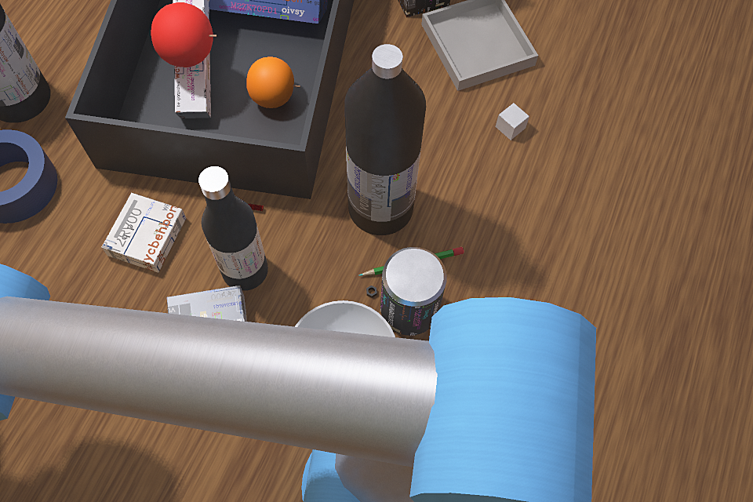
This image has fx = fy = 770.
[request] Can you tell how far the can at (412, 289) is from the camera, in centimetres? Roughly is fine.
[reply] ~87cm
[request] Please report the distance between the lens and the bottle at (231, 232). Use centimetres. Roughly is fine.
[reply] ~85cm
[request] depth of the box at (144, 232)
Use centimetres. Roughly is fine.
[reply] ~99cm
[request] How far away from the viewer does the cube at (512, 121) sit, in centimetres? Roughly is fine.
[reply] ~107cm
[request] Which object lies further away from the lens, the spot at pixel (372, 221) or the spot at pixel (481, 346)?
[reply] the spot at pixel (372, 221)
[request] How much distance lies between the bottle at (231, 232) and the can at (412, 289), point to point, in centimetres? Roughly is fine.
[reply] ~21cm
